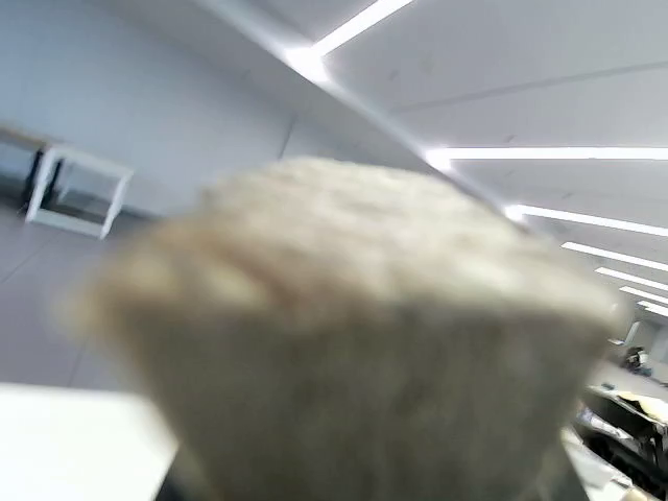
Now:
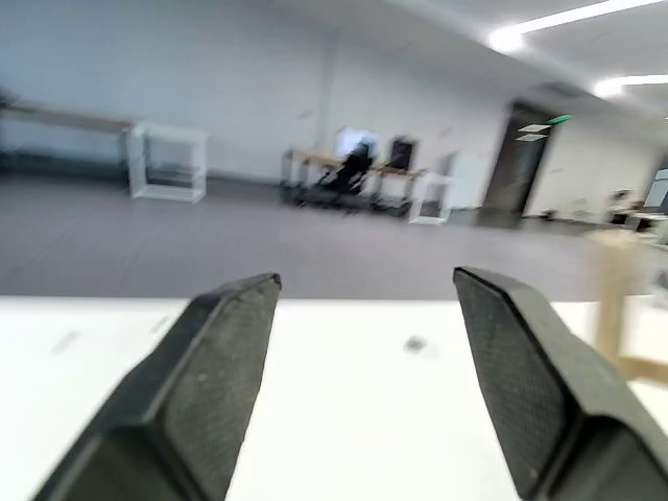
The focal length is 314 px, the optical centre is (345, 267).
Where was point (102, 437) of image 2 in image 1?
on the gripper
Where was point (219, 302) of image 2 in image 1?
on the gripper
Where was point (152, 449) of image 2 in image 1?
on the gripper
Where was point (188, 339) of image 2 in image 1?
on the gripper
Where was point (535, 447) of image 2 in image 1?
on the gripper
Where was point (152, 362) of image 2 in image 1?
on the gripper
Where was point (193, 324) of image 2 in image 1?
on the gripper
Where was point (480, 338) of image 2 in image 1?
on the gripper
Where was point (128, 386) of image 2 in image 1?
on the gripper
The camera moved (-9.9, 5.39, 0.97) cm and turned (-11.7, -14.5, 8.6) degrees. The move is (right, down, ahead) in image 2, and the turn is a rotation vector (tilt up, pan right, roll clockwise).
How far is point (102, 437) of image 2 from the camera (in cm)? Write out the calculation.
Match in image 1: it moves with the camera, so can't triangulate
Estimated depth ≈ 4.5 cm
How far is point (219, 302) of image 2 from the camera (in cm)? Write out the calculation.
Match in image 1: it moves with the camera, so can't triangulate
Estimated depth ≈ 6.9 cm
